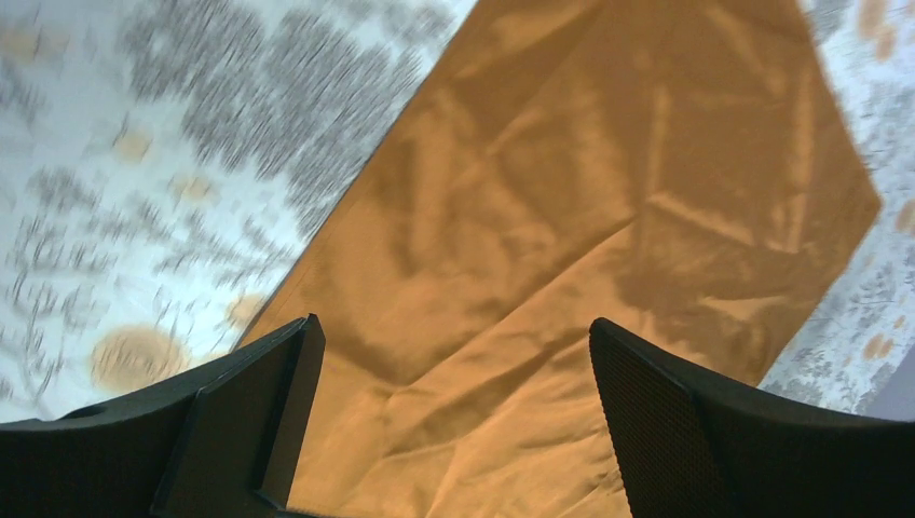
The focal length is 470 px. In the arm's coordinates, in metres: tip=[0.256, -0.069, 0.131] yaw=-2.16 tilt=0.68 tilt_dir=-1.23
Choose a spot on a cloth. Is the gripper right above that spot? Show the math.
Cloth: pixel (614, 175)
Spot straight below the gripper: (358, 229)
Error right in the picture ≈ 0.177 m
Error up in the picture ≈ 0.020 m
Picture right, in the arm's axes = (cos(yaw), sin(yaw)) = (cos(-2.16), sin(-2.16)) = (-0.556, -0.831)
Picture up, in the arm's axes = (-sin(yaw), cos(yaw)) = (0.831, -0.556)
Move = error right × picture right + error up × picture up = 0.177 × (-0.556, -0.831) + 0.020 × (0.831, -0.556) = (-0.082, -0.158) m
Goal = tip + move = (0.256, -0.069) + (-0.082, -0.158) = (0.174, -0.227) m
Length of the move = √((-0.082)² + (-0.158)²) = 0.178 m
Lined up (within 0.02 m)? 0.178 ≥ 0.02, so no
